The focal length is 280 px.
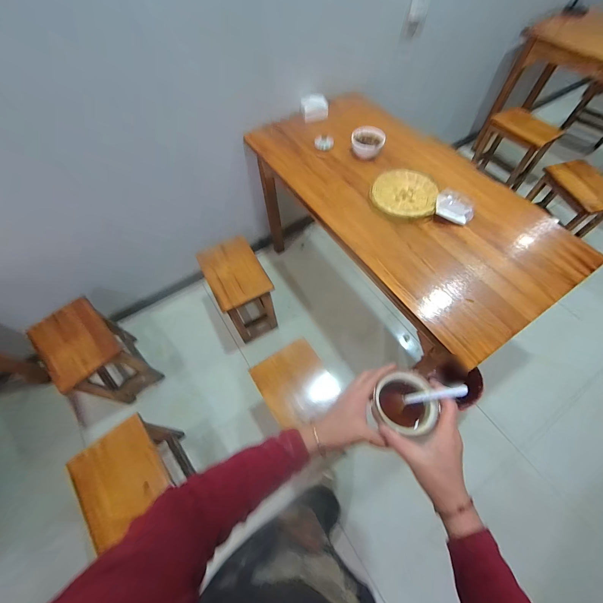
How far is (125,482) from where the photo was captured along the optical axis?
0.873 meters

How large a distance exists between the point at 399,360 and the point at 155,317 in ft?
4.429

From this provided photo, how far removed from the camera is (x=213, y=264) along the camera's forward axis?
3.997 ft

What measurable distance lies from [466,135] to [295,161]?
183.3 cm

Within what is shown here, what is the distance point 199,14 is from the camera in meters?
0.889

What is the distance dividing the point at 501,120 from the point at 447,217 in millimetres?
1382

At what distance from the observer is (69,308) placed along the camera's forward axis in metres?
1.139

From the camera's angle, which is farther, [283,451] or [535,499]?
[535,499]

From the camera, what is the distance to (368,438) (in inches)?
14.81

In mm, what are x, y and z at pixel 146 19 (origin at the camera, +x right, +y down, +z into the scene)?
(-438, -794, 793)

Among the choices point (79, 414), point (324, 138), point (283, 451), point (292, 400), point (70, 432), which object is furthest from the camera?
point (70, 432)

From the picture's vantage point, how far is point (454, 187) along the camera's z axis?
962 millimetres

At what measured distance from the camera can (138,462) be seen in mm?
899

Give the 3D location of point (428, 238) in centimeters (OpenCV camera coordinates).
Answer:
(39.7, -19.8, 88.0)

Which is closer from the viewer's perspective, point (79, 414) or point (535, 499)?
point (535, 499)

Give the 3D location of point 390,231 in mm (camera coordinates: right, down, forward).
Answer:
(284, -224, 893)

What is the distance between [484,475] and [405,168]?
4.733ft

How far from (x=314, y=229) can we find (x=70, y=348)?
1373 mm

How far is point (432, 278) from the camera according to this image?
820 millimetres

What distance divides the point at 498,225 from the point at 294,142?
80.6cm

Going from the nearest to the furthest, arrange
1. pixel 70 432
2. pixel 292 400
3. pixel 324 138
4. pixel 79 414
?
pixel 292 400
pixel 324 138
pixel 79 414
pixel 70 432

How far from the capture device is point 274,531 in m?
0.567

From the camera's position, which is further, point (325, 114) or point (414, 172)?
point (325, 114)
